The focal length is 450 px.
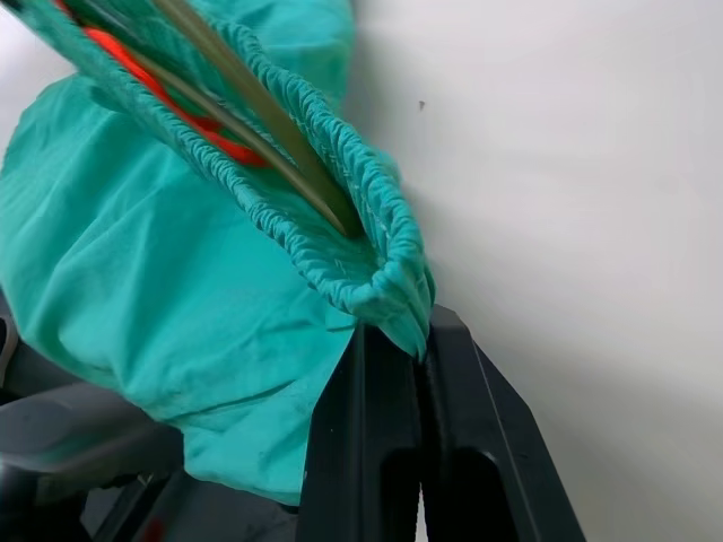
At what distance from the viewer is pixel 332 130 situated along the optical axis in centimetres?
9.0

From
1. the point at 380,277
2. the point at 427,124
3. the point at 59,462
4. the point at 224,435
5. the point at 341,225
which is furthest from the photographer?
the point at 59,462

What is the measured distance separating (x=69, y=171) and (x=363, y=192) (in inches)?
6.36

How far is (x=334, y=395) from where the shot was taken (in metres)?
0.065

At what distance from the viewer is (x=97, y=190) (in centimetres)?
18.7

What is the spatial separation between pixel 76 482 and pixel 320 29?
366 millimetres

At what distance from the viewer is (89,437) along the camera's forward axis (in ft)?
1.133

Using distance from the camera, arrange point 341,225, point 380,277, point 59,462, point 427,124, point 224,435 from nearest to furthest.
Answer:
point 380,277 → point 341,225 → point 224,435 → point 427,124 → point 59,462

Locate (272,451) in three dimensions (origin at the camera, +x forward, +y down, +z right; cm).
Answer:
(12.2, 4.9, -2.3)

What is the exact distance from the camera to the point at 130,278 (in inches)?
6.23

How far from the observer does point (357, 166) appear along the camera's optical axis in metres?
0.082

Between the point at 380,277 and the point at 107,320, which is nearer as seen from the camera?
the point at 380,277

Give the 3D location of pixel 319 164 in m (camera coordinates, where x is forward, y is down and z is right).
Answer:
(0.098, -0.024, -0.008)

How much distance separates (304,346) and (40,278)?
0.397ft

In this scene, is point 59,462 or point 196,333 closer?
point 196,333

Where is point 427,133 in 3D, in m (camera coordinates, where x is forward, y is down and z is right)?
(0.203, -0.063, 0.032)

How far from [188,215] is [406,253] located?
0.120 metres

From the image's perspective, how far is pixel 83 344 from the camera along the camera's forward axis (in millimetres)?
162

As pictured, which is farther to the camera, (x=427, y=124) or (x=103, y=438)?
(x=103, y=438)

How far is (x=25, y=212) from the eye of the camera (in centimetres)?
19.2

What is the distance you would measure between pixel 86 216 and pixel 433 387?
0.176 metres

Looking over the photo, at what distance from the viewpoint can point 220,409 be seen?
0.136m

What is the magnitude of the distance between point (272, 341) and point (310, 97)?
71mm
